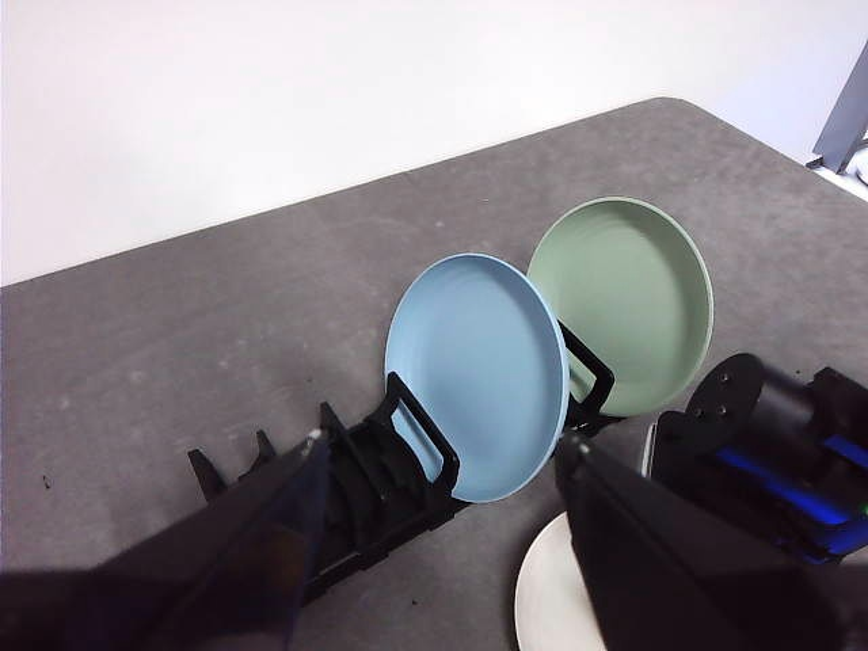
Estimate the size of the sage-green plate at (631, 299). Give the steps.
True size ≈ 19.8 cm
Opposite edges: (582, 205), (680, 389)
Size in pixels = sqrt((680 - 582)^2 + (389 - 205)^2) = 208 px
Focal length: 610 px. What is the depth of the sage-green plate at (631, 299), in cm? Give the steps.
Distance from the camera = focal length * true size / size in pixels = 610 * 19.8 / 208 = 58.1 cm
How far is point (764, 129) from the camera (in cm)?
143.5
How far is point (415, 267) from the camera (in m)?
0.760
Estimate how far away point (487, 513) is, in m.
0.536
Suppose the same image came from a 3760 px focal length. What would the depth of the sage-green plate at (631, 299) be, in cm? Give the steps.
Distance from the camera = focal length * true size / size in pixels = 3760 * 19.8 / 208 = 357.9 cm
